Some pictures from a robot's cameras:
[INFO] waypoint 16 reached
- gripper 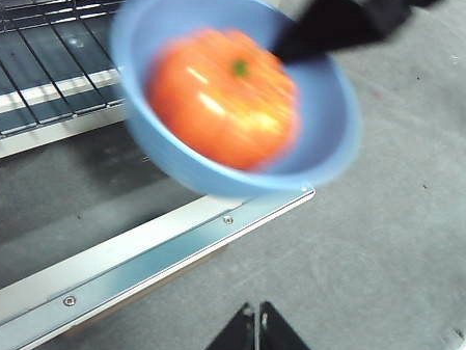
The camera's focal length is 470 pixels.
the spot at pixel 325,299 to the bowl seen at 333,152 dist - 16.2 centimeters
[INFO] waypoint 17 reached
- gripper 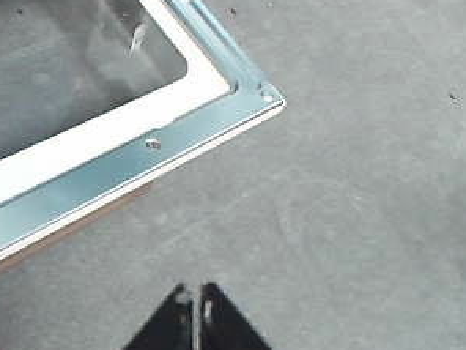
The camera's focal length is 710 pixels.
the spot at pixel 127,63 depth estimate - 41.9 centimeters
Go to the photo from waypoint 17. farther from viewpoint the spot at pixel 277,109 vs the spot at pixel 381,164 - the spot at pixel 381,164
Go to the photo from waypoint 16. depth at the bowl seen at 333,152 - 26.9 centimeters
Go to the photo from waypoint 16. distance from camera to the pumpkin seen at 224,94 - 25.1 centimeters
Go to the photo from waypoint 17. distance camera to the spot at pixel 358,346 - 38.6 centimeters
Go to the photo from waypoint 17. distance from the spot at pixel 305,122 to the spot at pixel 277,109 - 6.4 centimeters
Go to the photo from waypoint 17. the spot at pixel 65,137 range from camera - 33.6 centimeters
